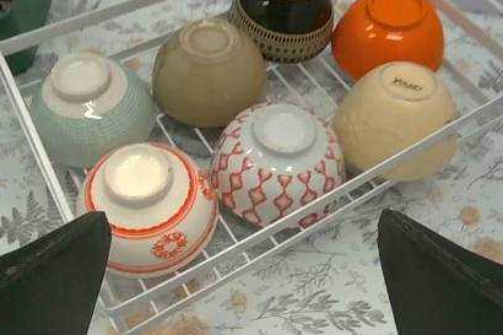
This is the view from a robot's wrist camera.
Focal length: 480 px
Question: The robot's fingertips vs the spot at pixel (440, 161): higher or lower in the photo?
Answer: The robot's fingertips are lower in the photo.

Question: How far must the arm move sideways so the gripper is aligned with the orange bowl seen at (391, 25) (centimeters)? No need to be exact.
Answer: It comes to 14 cm right.

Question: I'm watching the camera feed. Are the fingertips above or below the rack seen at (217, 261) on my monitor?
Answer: In the 2D image, the fingertips are above the rack seen at (217, 261).

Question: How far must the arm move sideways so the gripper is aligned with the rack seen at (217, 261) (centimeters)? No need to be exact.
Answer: It comes to 2 cm left.

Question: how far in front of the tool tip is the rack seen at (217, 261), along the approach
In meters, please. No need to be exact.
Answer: About 0.07 m.

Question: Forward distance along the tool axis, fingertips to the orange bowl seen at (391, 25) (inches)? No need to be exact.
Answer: It's 12 in.

